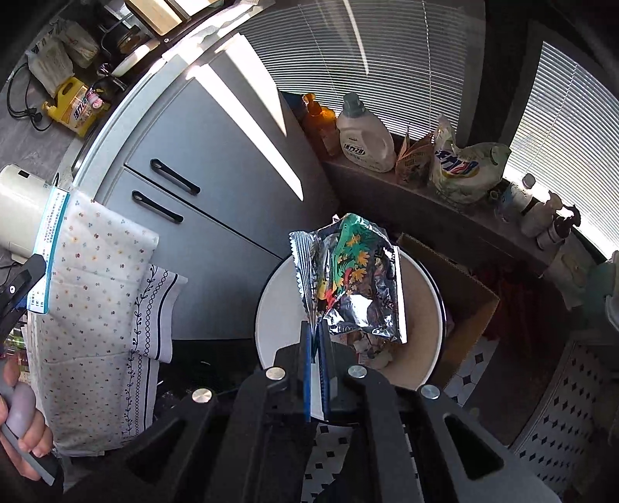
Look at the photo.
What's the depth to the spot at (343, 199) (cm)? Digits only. 92.3
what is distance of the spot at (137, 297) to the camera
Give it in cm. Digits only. 37.7
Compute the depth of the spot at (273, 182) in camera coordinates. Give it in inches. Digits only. 23.4
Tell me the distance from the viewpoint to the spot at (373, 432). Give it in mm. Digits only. 49
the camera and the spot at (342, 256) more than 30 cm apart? No.
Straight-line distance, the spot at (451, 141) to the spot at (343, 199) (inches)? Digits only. 21.9
